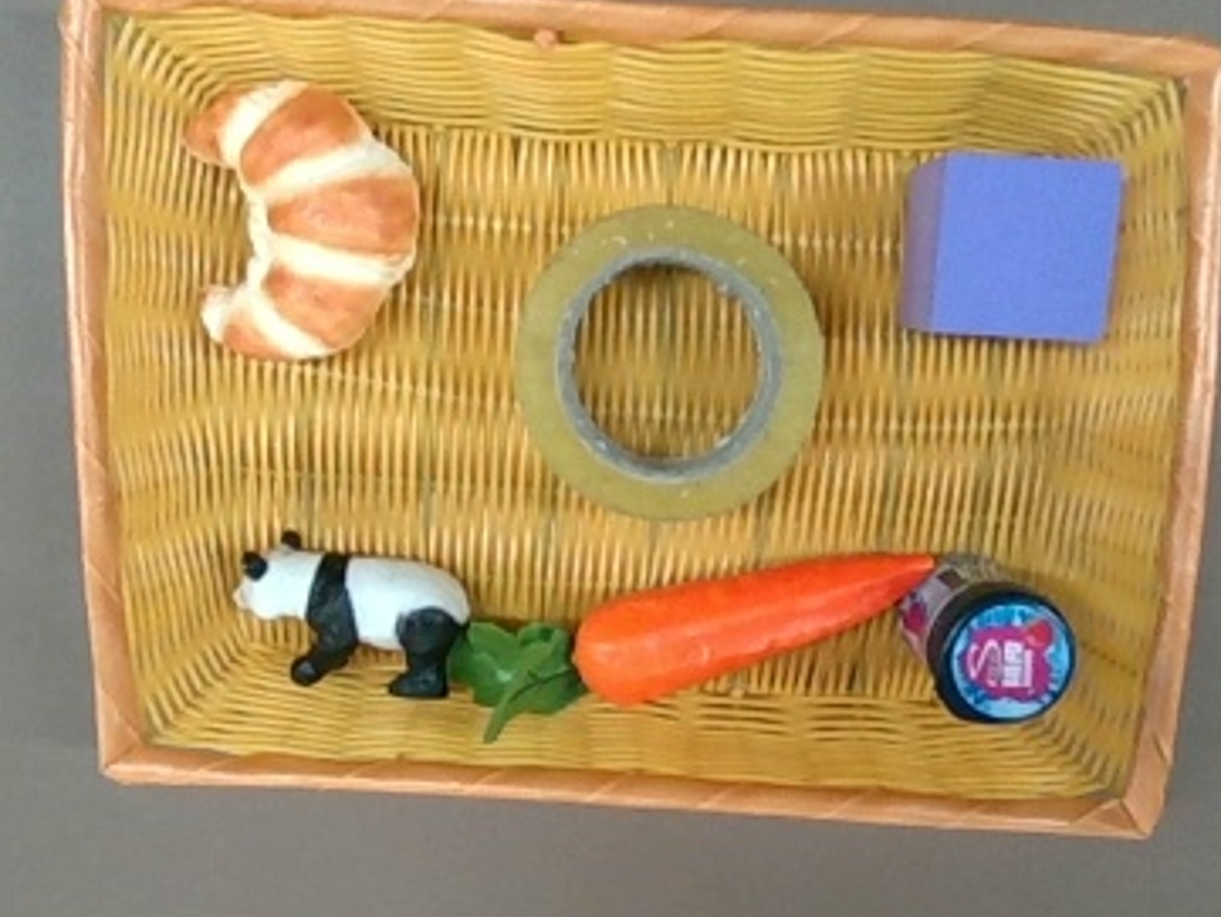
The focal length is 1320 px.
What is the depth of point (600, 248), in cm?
45.8
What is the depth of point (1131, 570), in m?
0.483
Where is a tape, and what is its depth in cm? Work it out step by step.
Pixel: (651, 238)
Edges: (669, 208), (669, 519)
Size in the image = 519 − 208 = 311 px
Physical size ≈ 11.0 cm
Depth = focal length × physical size / size in the image = 1320 × 11.0 / 311 = 46.7 cm
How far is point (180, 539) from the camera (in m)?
0.504
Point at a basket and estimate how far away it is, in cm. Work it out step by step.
Pixel: (546, 113)
Edges: (76, 372), (1208, 435)
Size in the image = √((1208 − 76)² + (435 − 372)²) = 1134 px
Physical size ≈ 39.4 cm
Depth = focal length × physical size / size in the image = 1320 × 39.4 / 1134 = 45.9 cm
